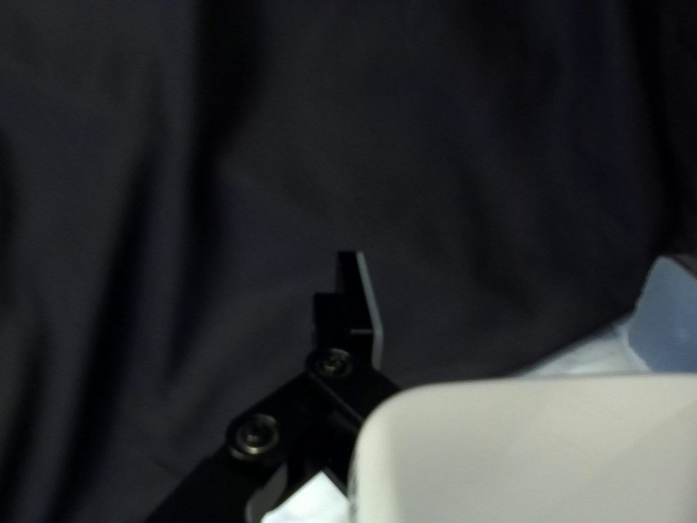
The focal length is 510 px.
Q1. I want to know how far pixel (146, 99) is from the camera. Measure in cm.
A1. I'd estimate 25.5 cm.

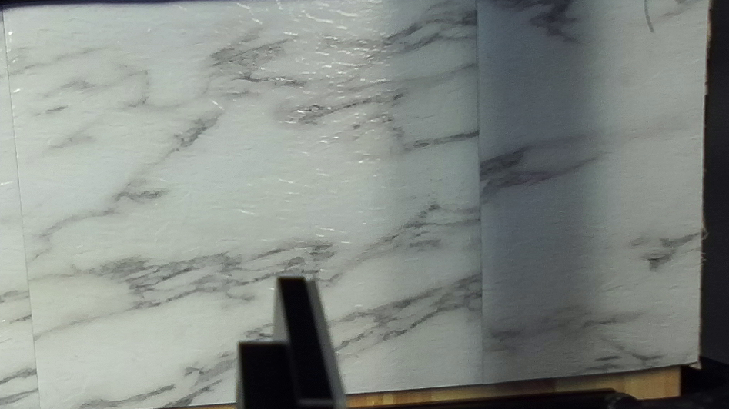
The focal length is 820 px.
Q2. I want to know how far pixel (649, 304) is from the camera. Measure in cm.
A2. I'd estimate 61.3 cm.

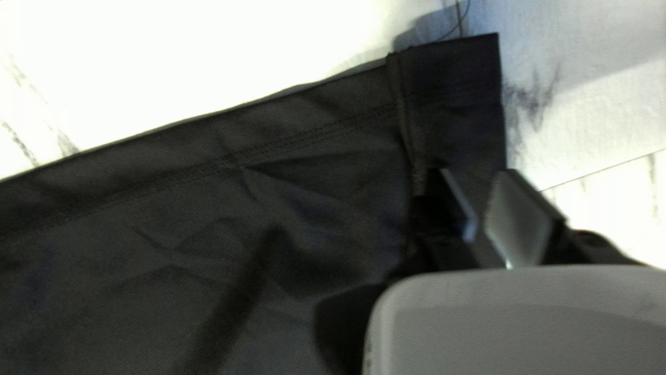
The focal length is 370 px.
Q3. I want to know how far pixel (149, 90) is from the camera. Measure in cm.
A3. I'd estimate 15.5 cm.

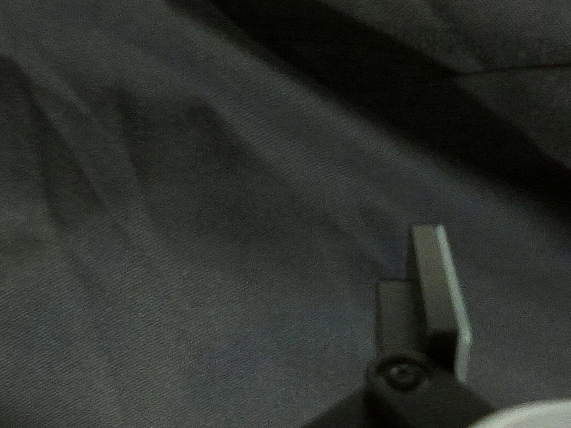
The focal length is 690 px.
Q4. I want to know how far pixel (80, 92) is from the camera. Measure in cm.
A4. I'd estimate 21.8 cm.

